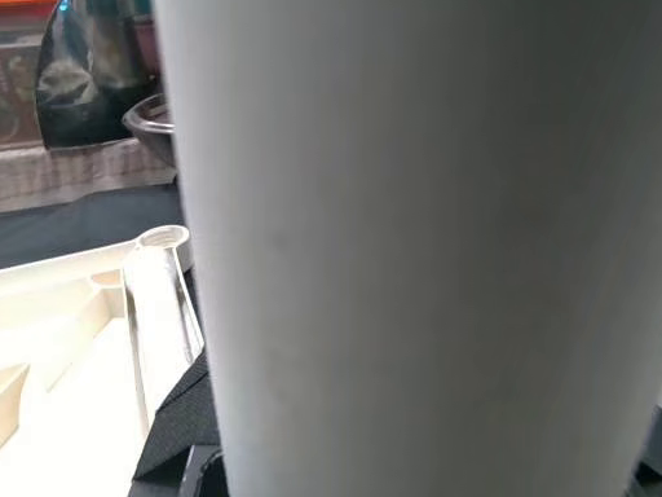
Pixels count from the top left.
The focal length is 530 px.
Out of the spot at (210, 466) and the spot at (360, 175), which one is the farther away?

the spot at (210, 466)

Out of the spot at (510, 33) and the spot at (0, 326), which one is the farther away?

the spot at (0, 326)

Out of the spot at (189, 419) and the spot at (507, 381), which one is the farther away?

the spot at (189, 419)

What's the distance from my viewpoint to the spot at (100, 409)? I need it in millimeters.

363 mm

